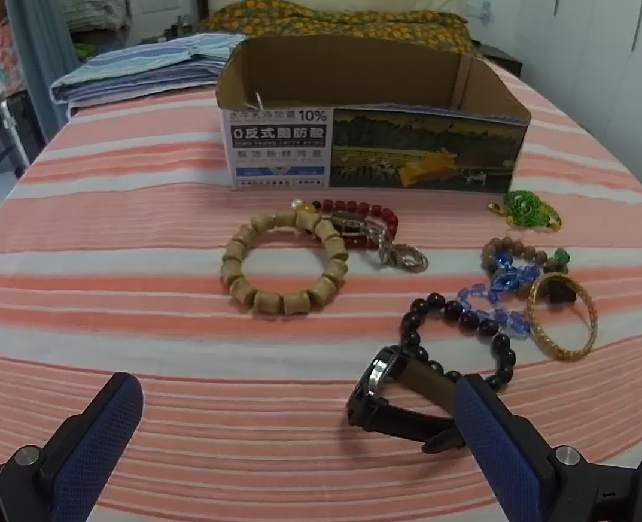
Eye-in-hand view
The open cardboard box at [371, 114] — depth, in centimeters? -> 27.3 centimeters
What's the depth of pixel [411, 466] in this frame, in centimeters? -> 16.6 centimeters
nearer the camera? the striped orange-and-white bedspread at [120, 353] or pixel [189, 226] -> the striped orange-and-white bedspread at [120, 353]
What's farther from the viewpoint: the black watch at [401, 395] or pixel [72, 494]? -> the black watch at [401, 395]
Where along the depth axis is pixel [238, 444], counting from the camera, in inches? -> 6.7 inches
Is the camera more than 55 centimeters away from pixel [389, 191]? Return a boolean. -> false
